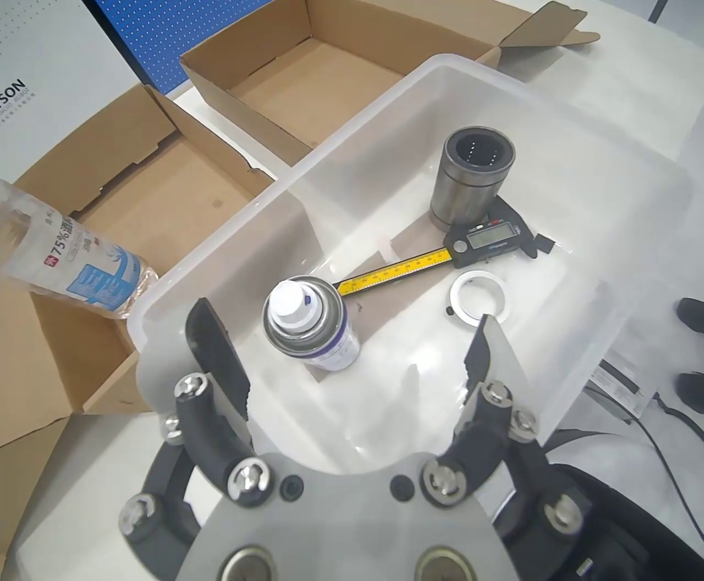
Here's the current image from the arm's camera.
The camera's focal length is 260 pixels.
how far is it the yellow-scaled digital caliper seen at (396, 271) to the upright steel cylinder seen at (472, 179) 8.8 centimetres
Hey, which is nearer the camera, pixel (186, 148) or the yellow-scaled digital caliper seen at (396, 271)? the yellow-scaled digital caliper seen at (396, 271)
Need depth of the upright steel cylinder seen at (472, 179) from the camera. 17.9 centimetres
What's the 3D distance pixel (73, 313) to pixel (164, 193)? 17.3 centimetres
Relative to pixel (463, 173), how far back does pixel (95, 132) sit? 11.3 centimetres
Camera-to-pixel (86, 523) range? 19.8 centimetres
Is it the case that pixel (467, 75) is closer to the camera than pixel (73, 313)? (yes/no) yes
